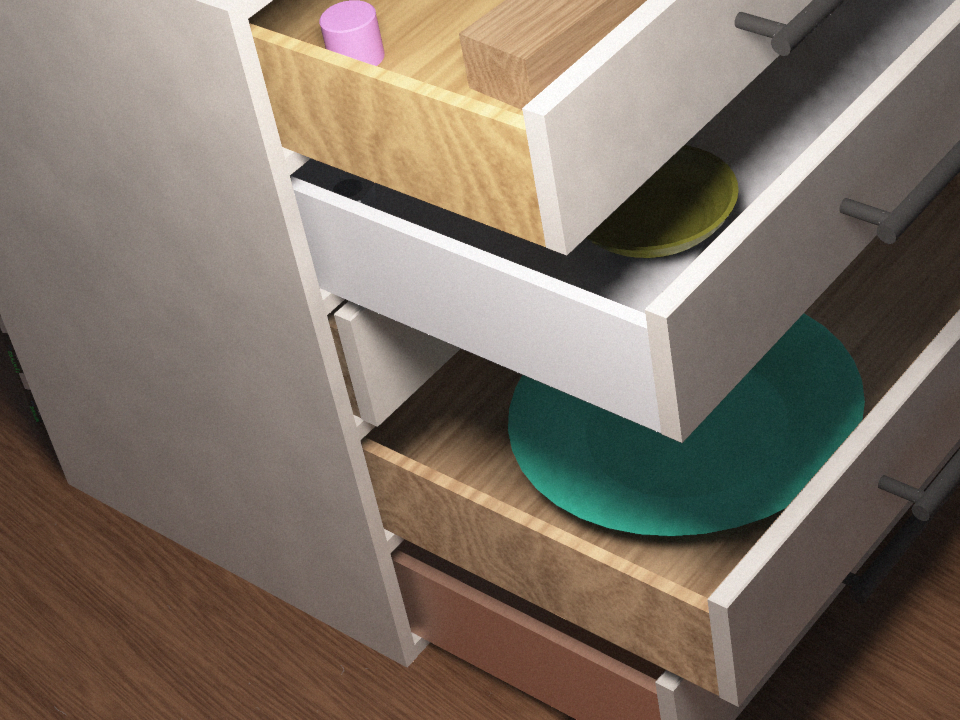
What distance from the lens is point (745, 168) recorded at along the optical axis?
114.5 cm

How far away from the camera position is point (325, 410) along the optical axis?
1.17 m

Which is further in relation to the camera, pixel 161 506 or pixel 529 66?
pixel 161 506

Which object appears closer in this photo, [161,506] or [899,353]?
[899,353]

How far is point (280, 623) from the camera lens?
4.432 ft

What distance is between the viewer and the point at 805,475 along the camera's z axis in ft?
3.96

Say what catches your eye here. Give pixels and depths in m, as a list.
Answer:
- cylinder (353, 31): 1.084 m

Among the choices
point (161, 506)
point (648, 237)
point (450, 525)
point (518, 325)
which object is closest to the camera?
point (518, 325)

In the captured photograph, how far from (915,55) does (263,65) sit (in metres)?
0.33

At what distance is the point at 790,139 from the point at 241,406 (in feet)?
1.15

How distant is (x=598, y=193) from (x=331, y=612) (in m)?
0.46

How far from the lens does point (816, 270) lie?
3.438ft

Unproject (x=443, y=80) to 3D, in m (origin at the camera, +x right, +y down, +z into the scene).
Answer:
(-0.019, -0.143, 1.085)

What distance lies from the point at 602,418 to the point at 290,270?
0.26 meters

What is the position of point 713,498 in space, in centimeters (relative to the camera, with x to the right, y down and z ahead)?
(13.4, 8.0, 121.7)

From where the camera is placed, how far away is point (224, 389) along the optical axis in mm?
1235

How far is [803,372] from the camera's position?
127.7cm

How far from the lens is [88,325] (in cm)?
130.1
